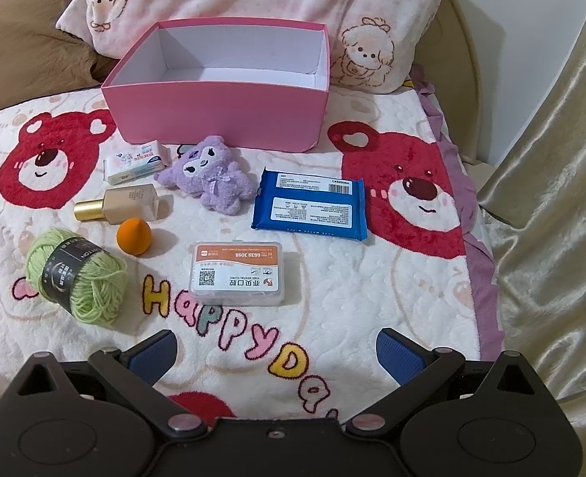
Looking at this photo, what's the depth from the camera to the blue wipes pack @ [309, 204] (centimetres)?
35.6 cm from the camera.
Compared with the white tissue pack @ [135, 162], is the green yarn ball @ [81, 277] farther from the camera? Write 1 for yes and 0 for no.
0
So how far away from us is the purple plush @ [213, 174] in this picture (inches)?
Somewhere near 13.7 in.
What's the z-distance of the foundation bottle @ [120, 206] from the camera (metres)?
Approximately 0.325 m.
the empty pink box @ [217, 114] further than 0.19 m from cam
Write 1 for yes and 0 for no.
1
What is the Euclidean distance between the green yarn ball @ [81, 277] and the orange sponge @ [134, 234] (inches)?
Close to 3.3 in.
